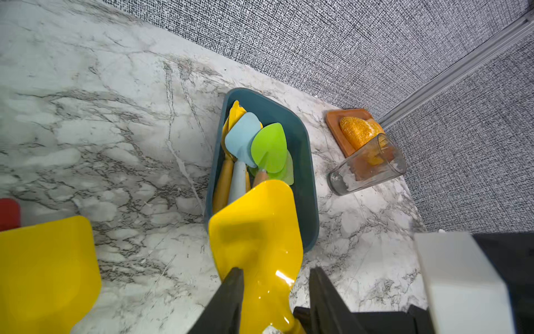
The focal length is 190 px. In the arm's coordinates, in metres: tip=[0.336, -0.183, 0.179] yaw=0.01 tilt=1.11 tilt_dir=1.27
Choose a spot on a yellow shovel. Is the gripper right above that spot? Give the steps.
Yellow shovel: pixel (254, 232)
Going straight down, the gripper lands at: (196, 285)
Gap right in the picture ≈ 0.000 m
Gap up in the picture ≈ 0.026 m
Picture right, in the arm's axes = (cos(yaw), sin(yaw)) = (cos(0.01), sin(0.01)) = (1.000, 0.010)
Picture up, in the arm's axes = (-sin(yaw), cos(yaw)) = (-0.010, 1.000)
Move = gap right * picture right + gap up * picture up = 0.000 * (1.000, 0.010) + 0.026 * (-0.010, 1.000) = (0.000, 0.026) m
Target = tip + move = (0.336, -0.183) + (0.000, 0.026) = (0.336, -0.157) m
Distance to move = sqrt(0.000^2 + 0.026^2) = 0.026 m
Lined up (within 0.02 m)? 0.026 >= 0.02, so no
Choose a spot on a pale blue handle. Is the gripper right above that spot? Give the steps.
Pale blue handle: pixel (238, 187)
Going straight down, the gripper lands at: (196, 285)
Gap right in the picture ≈ 0.023 m
Gap up in the picture ≈ 0.109 m
Picture right, in the arm's axes = (cos(yaw), sin(yaw)) = (cos(0.01), sin(0.01)) = (1.000, 0.010)
Picture up, in the arm's axes = (-sin(yaw), cos(yaw)) = (-0.010, 1.000)
Move = gap right * picture right + gap up * picture up = 0.023 * (1.000, 0.010) + 0.109 * (-0.010, 1.000) = (0.022, 0.109) m
Target = tip + move = (0.336, -0.183) + (0.022, 0.109) = (0.358, -0.074) m
Distance to move = sqrt(0.022^2 + 0.109^2) = 0.111 m
Lined up (within 0.02 m)? 0.111 >= 0.02, so no
